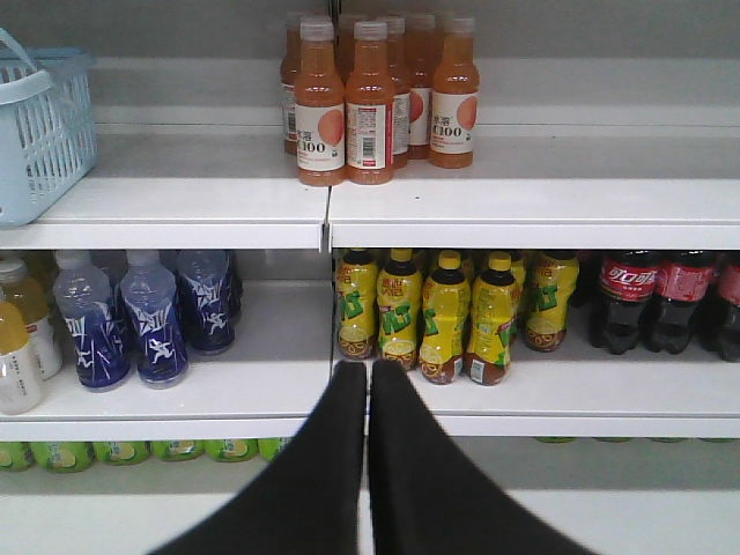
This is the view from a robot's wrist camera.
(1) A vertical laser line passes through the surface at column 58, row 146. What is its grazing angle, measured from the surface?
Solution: Around 7 degrees.
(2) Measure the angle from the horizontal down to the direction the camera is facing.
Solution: Around 32 degrees.
